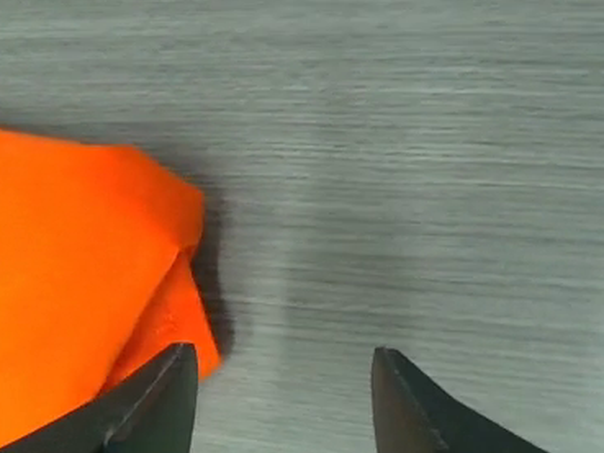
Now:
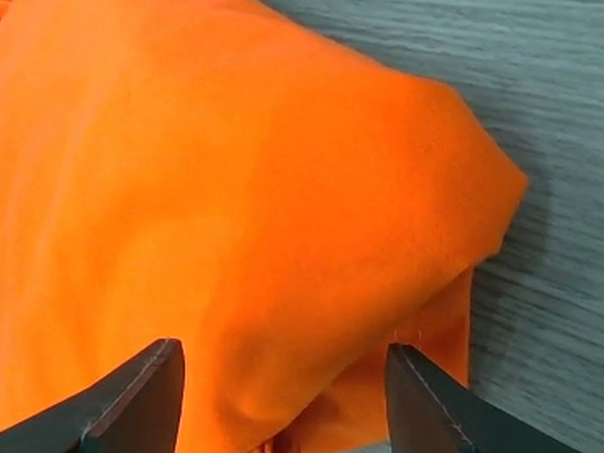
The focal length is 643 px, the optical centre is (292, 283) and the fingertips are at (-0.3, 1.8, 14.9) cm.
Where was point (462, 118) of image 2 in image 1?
[148, 166]
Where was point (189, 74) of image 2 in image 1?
out of view
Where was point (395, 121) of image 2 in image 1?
[103, 178]
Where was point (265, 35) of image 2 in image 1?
out of view
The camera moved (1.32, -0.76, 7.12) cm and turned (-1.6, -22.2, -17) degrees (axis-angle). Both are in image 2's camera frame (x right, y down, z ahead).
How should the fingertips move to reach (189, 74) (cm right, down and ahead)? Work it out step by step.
In image 1: out of view, so can't triangulate
Depth ~ 16.7 cm
Right of the camera = (x - centre x) * depth / focal length = (189 - 292) * 16.7 / 643 = -2.7 cm
Down from the camera = (y - centre y) * depth / focal length = (74 - 283) * 16.7 / 643 = -5.4 cm
From the fingertips = (right, down, depth) - fingertips = (-2.7, -5.4, 16.7) - (-0.3, 1.8, 14.9) = (-2.4, -7.2, 1.8) cm
Would the fingertips close on that exact spot? no
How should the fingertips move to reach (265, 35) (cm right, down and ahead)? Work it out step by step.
In image 1: out of view, so can't triangulate
Depth ~ 16.8 cm
Right of the camera = (x - centre x) * depth / focal length = (265 - 292) * 16.8 / 643 = -0.7 cm
Down from the camera = (y - centre y) * depth / focal length = (35 - 283) * 16.8 / 643 = -6.5 cm
From the fingertips = (right, down, depth) - fingertips = (-0.7, -6.5, 16.8) - (-0.3, 1.8, 14.9) = (-0.4, -8.3, 1.9) cm
Would the fingertips close on that exact spot? no
